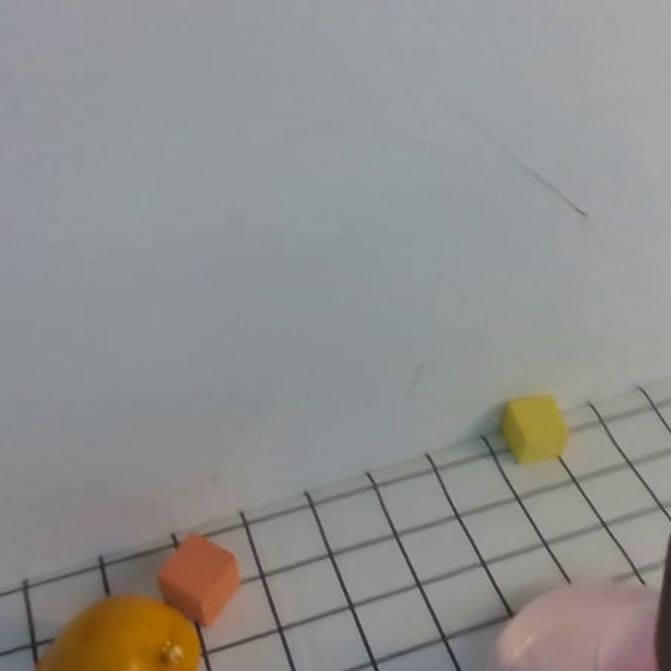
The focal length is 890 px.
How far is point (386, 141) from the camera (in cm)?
46.1
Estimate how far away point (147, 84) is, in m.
0.38
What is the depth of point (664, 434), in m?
0.71
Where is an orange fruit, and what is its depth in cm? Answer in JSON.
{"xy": [118, 670], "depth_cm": 48.3}
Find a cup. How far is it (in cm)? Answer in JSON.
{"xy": [568, 655], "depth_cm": 57.1}
